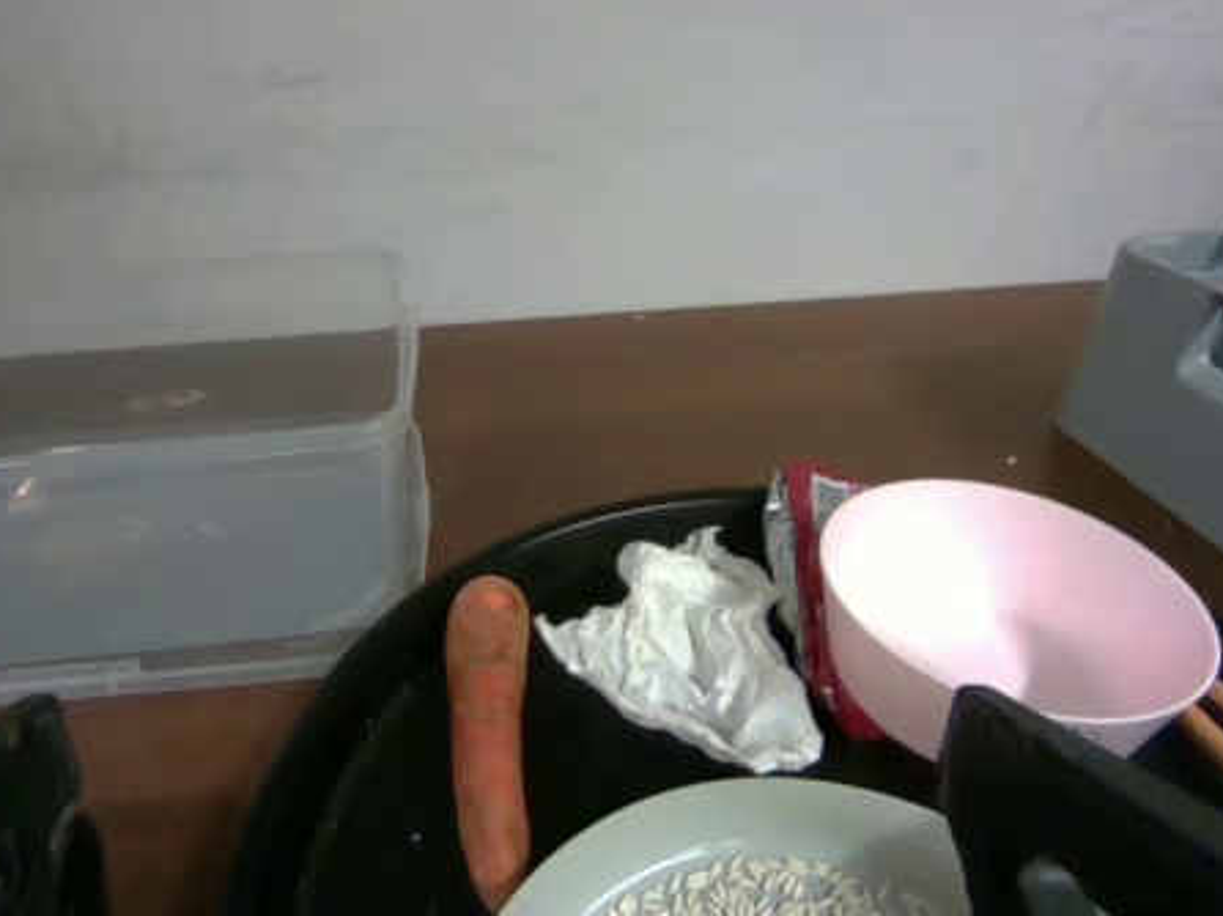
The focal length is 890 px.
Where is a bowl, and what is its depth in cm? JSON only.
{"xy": [991, 591], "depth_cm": 34.0}
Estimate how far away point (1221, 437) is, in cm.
38.7
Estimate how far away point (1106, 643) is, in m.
0.301
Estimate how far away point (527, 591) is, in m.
0.363
